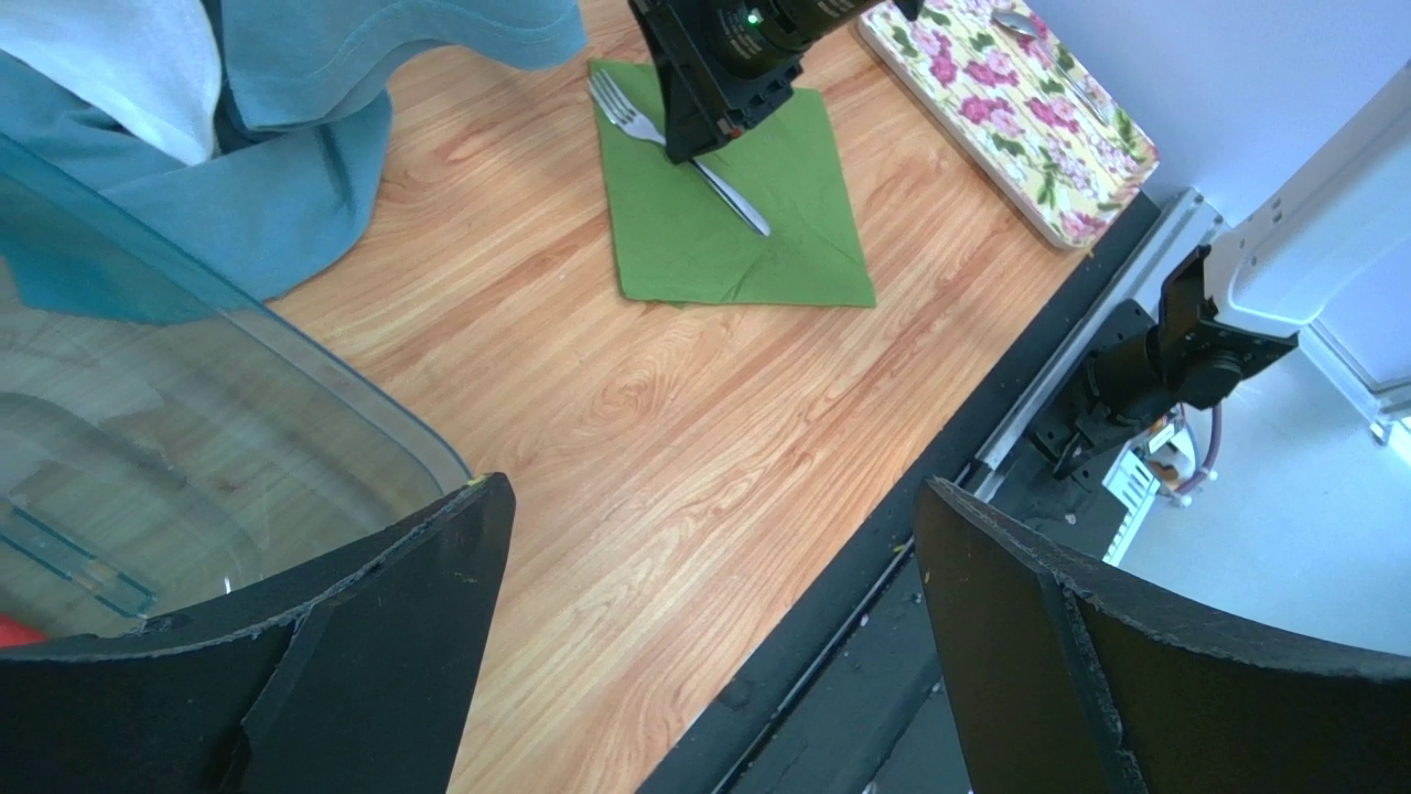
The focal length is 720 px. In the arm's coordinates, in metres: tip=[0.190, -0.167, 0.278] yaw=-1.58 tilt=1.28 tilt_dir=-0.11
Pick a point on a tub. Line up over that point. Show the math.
Tub: at (197, 382)
Where the gripper would land: (552, 615)
Offset right in the image ≈ -0.193 m
Offset up in the image ≈ 0.107 m
Image right, in the arm's axes = (cos(yaw), sin(yaw)) = (cos(-1.58), sin(-1.58)) = (-0.009, -1.000)
Image up, in the arm's axes = (-sin(yaw), cos(yaw)) = (1.000, -0.009)
Move = offset right × image right + offset up × image up = -0.193 × (-0.009, -1.000) + 0.107 × (1.000, -0.009) = (0.109, 0.192) m
Target = tip + move = (0.190, -0.167) + (0.109, 0.192) = (0.299, 0.025) m
Length of the move = √(0.109² + 0.192²) = 0.221 m
Already lined up (within 0.02 m)? 0.221 ≥ 0.02, so no
